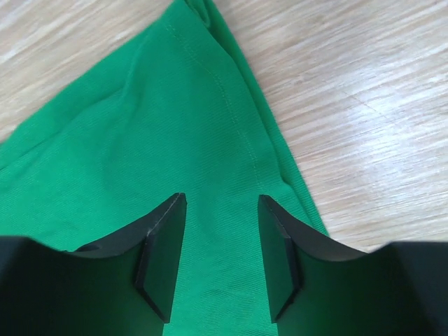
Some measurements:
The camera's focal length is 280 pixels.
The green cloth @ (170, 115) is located 7 cm from the end effector's fingertips.
